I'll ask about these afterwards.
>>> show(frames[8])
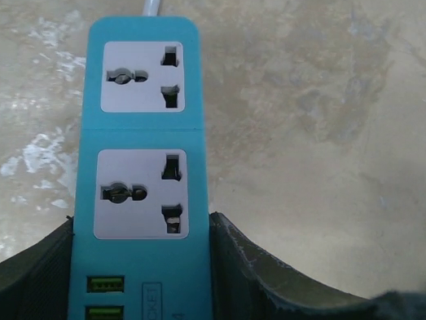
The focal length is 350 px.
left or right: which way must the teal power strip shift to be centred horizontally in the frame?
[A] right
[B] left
A
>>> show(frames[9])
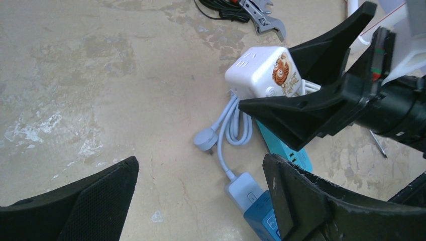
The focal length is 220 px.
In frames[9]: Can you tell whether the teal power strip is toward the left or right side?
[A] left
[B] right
B
